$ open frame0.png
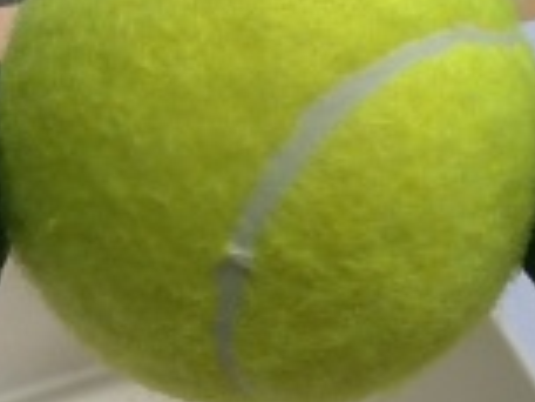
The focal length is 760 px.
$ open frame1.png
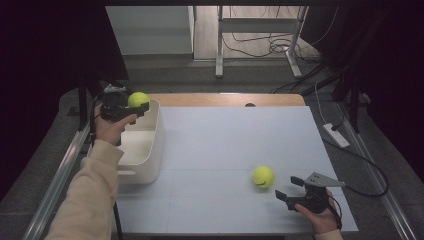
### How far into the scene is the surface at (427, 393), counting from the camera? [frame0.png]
175 mm

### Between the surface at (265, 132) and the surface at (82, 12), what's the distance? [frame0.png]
26 mm

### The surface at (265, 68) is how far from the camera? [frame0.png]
78 mm

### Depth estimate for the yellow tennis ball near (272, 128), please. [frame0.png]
78 mm

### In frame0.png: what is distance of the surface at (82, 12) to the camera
84 mm

